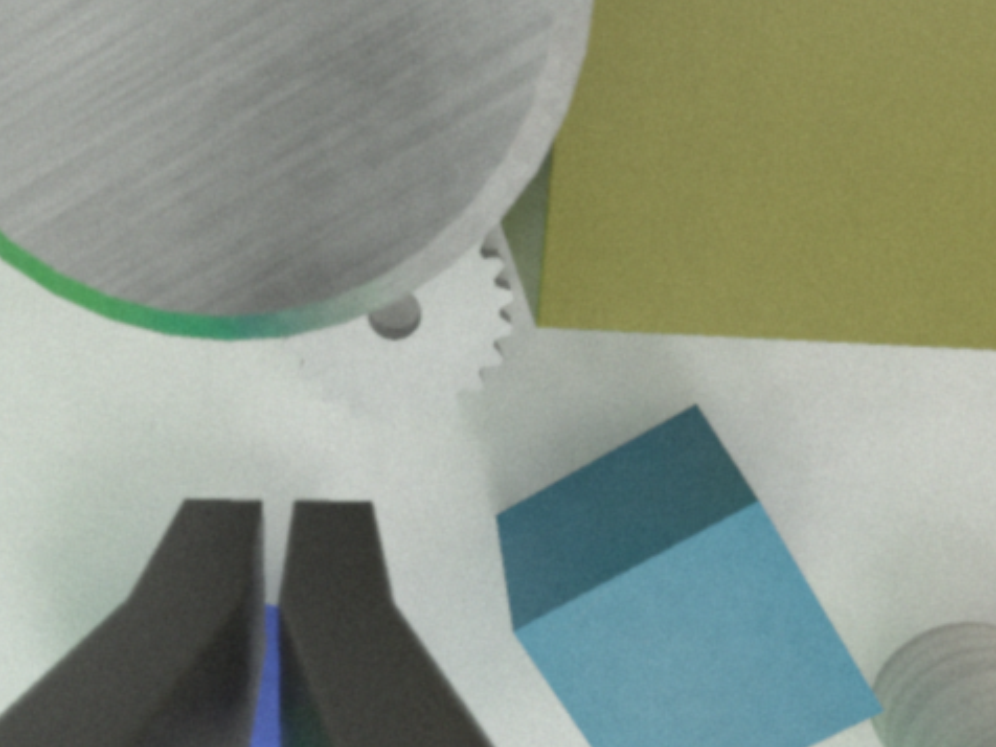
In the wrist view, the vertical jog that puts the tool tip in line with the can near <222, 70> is 5.7 centimetres up.
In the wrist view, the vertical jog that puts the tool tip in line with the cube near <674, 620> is 3.9 centimetres down.
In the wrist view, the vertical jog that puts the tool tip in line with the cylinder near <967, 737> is 7.0 centimetres down.
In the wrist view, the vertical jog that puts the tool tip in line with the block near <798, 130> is 4.6 centimetres up.
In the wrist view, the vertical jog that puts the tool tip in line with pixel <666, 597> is 3.4 centimetres down.
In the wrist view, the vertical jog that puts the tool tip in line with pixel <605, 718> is 5.8 centimetres down.
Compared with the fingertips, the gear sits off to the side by 1.9 centimetres right.
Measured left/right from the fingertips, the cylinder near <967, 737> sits 12.2 centimetres right.
